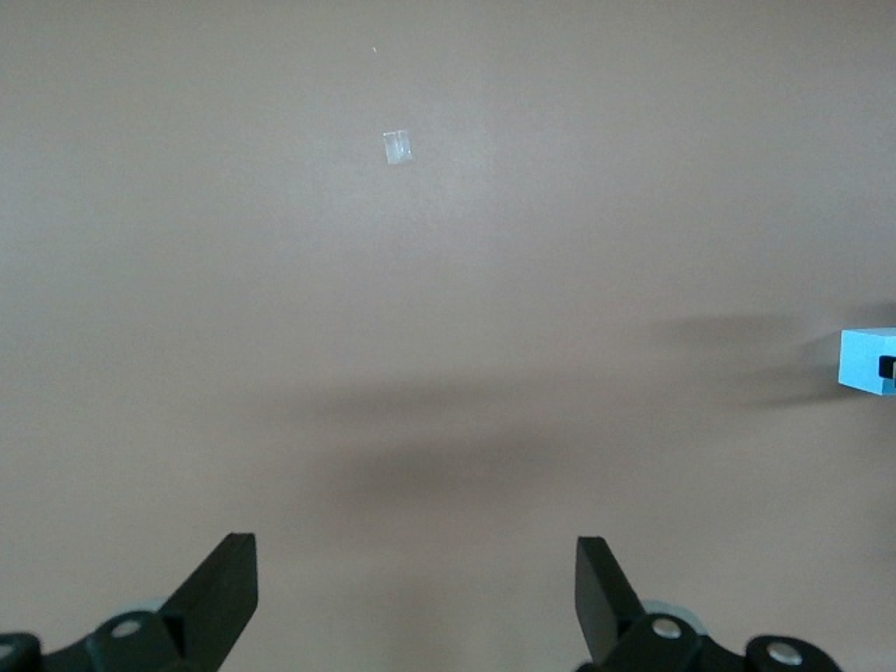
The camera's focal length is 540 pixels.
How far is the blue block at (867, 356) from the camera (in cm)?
55.7
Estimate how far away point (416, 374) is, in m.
0.58
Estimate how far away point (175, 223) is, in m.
0.54
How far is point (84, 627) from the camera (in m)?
0.61
